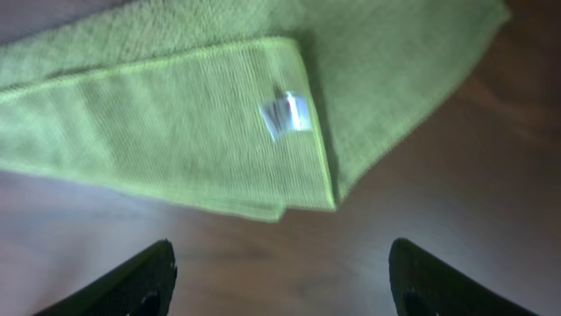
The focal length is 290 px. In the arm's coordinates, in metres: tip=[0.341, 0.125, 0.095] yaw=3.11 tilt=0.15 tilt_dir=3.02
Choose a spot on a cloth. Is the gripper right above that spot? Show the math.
Cloth: at (137, 87)
Spot straight below the gripper: (255, 139)
Offset right in the picture ≈ -0.069 m
Offset up in the picture ≈ 0.037 m
Picture right, in the arm's axes = (cos(yaw), sin(yaw)) = (cos(3.11), sin(3.11)) = (-1.000, 0.032)
Picture up, in the arm's axes = (-sin(yaw), cos(yaw)) = (-0.032, -1.000)
Move = offset right · picture right + offset up · picture up = -0.069 · (-1.000, 0.032) + 0.037 · (-0.032, -1.000) = (0.068, -0.039) m
Target = tip + move = (0.341, 0.125) + (0.068, -0.039) = (0.409, 0.086) m
Distance to move = √(0.068² + (-0.039)²) = 0.078 m
Lined up (within 0.02 m)? 0.078 ≥ 0.02, so no
